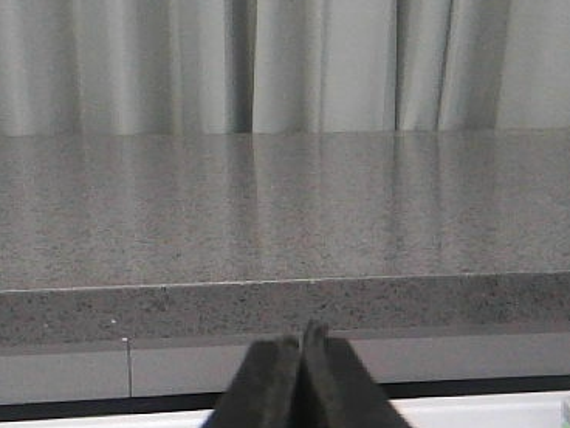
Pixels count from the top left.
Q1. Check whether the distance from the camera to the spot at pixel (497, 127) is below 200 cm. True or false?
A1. True

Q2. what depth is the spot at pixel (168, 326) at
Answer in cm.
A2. It's about 52.2 cm away.

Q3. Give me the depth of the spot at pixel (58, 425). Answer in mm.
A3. Depth: 529 mm.

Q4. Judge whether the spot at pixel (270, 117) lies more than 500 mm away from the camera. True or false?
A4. True

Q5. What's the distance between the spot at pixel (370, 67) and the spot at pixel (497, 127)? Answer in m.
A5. My estimate is 0.246 m.

